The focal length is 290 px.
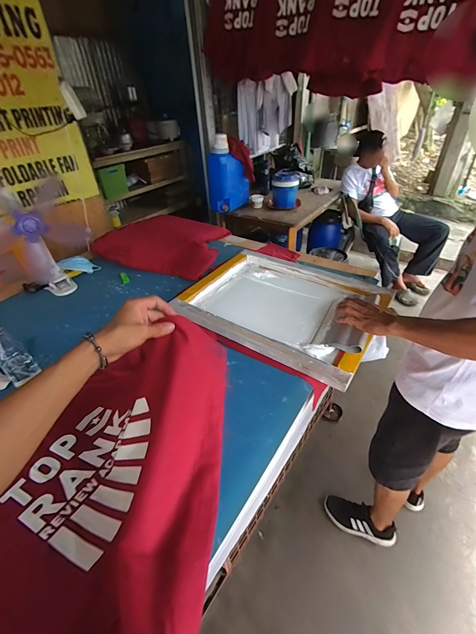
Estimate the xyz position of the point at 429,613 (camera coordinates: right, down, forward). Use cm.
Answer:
(65.7, 102.0, 101.1)

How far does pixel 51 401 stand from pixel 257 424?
1.373 ft

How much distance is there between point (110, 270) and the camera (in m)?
1.195

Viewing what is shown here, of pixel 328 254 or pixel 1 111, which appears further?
pixel 328 254

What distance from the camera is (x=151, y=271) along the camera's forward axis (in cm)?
119.0

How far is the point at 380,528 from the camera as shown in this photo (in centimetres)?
112.7

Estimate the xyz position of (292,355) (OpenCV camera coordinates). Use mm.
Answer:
(143, 101, 770)

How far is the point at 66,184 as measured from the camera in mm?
1325

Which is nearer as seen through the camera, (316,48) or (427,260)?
(316,48)

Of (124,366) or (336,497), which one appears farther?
(336,497)

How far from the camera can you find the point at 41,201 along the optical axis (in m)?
1.274

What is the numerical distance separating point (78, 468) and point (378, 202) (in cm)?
251.2

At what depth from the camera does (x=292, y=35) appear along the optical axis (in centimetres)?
152.2

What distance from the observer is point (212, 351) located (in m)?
0.508

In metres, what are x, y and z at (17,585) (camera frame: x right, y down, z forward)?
(-0.295, 0.360, 0.394)

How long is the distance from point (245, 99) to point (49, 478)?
2.311 m

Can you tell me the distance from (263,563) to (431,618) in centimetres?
57.9

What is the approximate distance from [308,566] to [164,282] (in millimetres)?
1196

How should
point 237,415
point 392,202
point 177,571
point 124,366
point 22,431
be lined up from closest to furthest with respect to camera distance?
point 177,571
point 22,431
point 237,415
point 124,366
point 392,202

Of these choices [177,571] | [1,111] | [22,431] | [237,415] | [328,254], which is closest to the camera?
[177,571]

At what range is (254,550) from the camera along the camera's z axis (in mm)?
1156

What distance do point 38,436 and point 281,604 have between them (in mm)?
1179

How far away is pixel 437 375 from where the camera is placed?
73.8 centimetres
